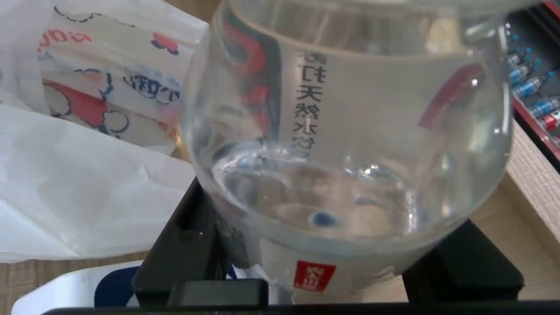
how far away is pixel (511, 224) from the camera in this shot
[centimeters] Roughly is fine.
Depth: 25 centimeters.
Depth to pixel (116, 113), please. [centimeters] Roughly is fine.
Estimated at 25 centimeters.
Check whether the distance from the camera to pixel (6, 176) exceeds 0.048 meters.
Yes
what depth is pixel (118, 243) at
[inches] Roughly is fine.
Approximately 5 inches.
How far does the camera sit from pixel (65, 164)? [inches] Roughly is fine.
It's 5 inches away.
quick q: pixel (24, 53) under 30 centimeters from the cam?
Yes
